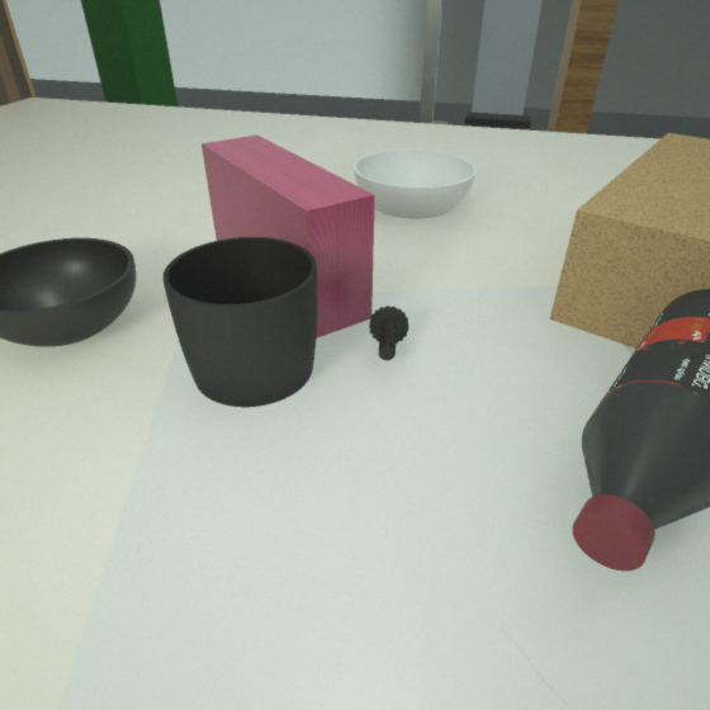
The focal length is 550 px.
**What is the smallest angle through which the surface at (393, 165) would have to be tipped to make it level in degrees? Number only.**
69

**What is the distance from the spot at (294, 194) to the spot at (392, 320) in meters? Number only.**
0.11

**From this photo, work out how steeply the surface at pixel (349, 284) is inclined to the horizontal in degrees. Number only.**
90

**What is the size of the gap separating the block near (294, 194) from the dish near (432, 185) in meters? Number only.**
0.12

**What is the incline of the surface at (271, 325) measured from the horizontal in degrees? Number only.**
89

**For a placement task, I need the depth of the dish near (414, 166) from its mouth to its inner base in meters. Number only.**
0.04

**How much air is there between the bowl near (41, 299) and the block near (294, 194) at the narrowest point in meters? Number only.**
0.09

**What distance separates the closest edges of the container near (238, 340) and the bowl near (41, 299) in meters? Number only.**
0.06

